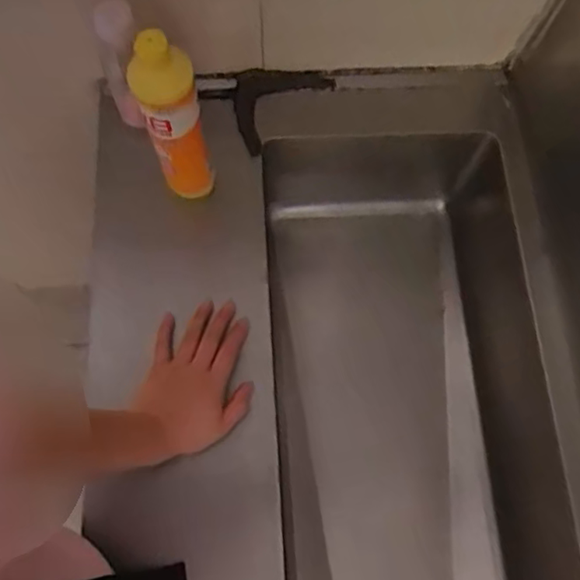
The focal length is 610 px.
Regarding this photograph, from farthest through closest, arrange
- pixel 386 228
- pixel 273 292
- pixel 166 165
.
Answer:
pixel 273 292
pixel 386 228
pixel 166 165

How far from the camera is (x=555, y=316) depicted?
2.514 feet

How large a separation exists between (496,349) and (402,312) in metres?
0.16

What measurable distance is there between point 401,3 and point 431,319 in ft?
1.58

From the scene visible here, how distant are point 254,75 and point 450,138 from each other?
26.7 cm

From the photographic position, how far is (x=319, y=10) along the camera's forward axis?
72.9 centimetres

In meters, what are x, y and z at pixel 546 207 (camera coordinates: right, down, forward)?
(0.303, -0.098, 0.718)

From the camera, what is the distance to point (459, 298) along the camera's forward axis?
0.99 m

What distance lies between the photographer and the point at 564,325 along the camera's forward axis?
29.72 inches

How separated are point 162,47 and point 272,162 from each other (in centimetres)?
33.7

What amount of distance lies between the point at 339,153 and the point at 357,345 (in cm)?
36.2

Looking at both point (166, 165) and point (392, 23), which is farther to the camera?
point (392, 23)

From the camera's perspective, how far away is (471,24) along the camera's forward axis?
0.92 m

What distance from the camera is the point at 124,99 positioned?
735 mm

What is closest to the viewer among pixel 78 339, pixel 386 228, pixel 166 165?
pixel 166 165

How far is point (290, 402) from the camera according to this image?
1052mm

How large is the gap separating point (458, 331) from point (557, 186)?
1.169ft

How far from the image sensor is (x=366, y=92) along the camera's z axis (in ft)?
2.59

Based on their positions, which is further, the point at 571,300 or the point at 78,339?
the point at 78,339

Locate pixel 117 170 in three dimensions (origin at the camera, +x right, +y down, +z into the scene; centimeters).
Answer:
(-24.5, -16.9, 85.9)

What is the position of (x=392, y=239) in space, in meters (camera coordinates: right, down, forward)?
(0.163, -0.080, 0.968)

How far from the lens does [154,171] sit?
839mm

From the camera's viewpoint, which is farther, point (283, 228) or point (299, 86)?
point (283, 228)
